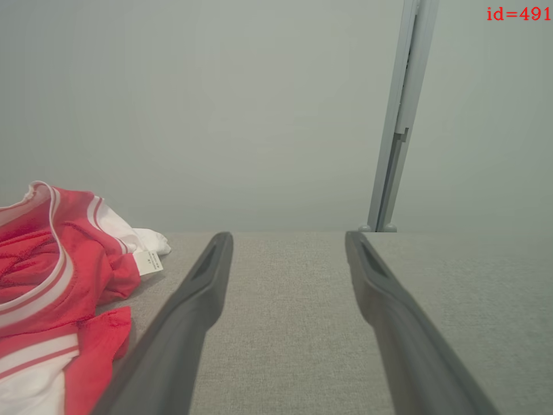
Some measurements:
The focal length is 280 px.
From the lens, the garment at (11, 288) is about 21.8 cm away.
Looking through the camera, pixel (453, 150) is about 67.2 cm away.
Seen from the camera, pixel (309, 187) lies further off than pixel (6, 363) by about 50.9 cm.
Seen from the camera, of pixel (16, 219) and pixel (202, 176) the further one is pixel (202, 176).
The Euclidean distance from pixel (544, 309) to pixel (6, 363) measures 46.5 cm.
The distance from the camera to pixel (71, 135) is 62.7 cm.
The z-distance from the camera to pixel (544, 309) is 26.6 cm.
